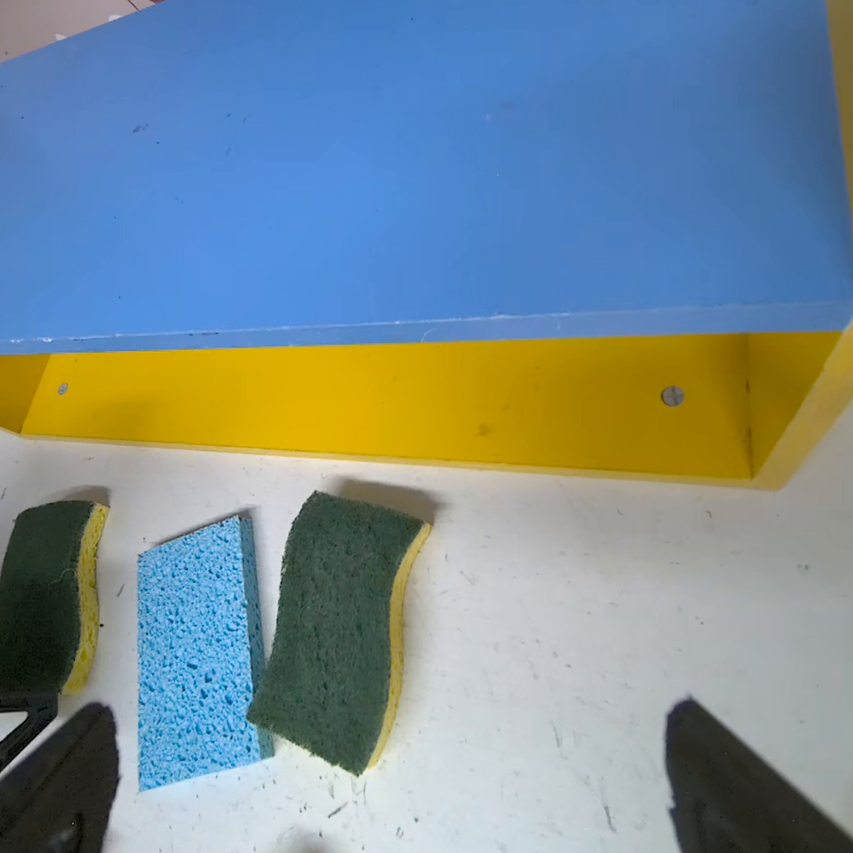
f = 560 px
Distance from the fingertips to the dark-green scouring sponge at (325, 700): 0.18 meters.
The side-to-side move that centers the gripper on the blue sponge at (199, 628) is 0.11 meters left.
For the fingertips to be even with the blue sponge at (199, 628), the arm must advance 0.16 meters.
